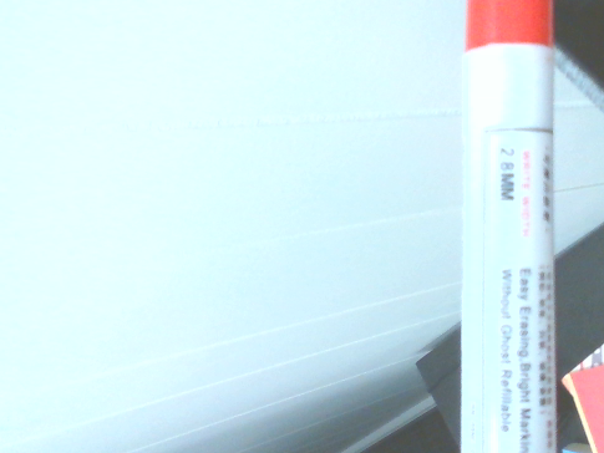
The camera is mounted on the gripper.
Less than 10 cm between the lens and the spot at pixel column 110, row 76? Reply YES or NO.
NO

So how far is the spot at pixel column 110, row 76 from the spot at pixel column 387, row 29? Round it. Tell me briefly.
About 9 cm.

What's the length of the vector from the spot at pixel column 311, row 9 to the spot at pixel column 23, row 61? Round it. Tell me briefly.
Around 8 cm.

